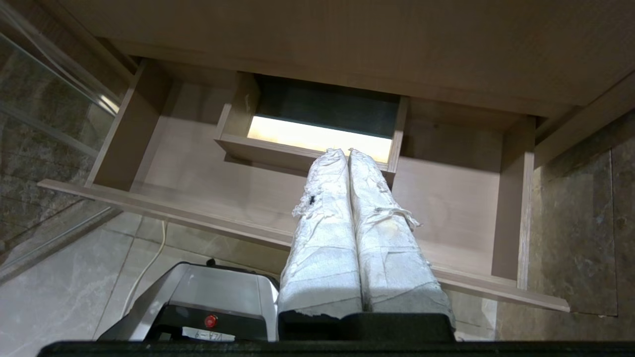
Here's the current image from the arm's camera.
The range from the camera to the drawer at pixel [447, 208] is 0.72 m.
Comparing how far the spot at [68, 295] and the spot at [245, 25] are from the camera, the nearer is the spot at [245, 25].
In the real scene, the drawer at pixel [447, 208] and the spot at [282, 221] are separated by 0.38 m, point to point.
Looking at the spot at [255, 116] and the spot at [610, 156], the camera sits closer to the spot at [610, 156].
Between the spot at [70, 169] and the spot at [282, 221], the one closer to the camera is the spot at [282, 221].
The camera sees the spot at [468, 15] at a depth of 0.42 m.
